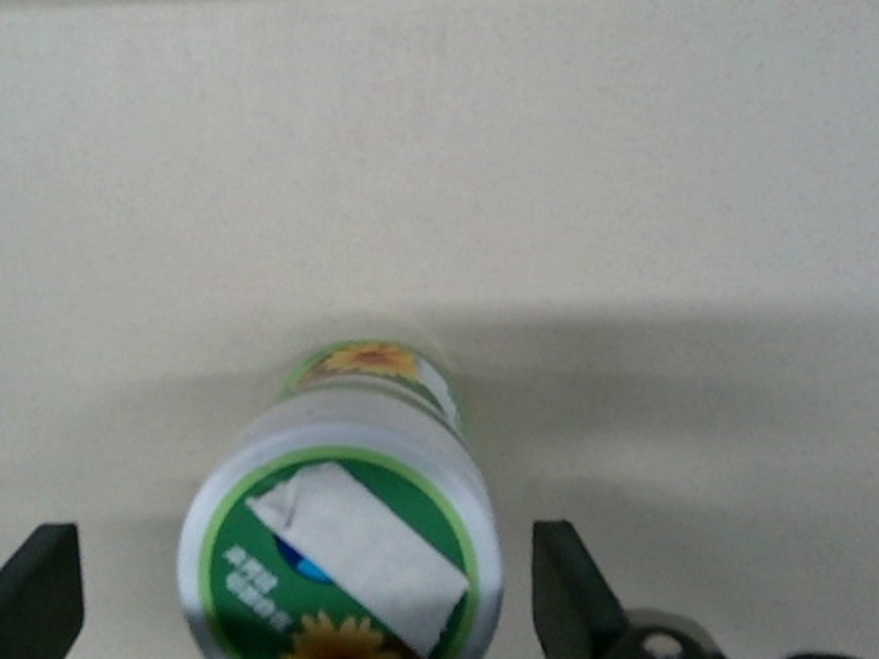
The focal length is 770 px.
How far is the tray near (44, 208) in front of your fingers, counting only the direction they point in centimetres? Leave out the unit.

6.6

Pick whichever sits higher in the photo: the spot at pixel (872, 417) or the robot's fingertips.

the spot at pixel (872, 417)

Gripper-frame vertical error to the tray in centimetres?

up: 6.1

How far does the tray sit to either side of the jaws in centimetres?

left: 7.8

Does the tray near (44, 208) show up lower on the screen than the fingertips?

no

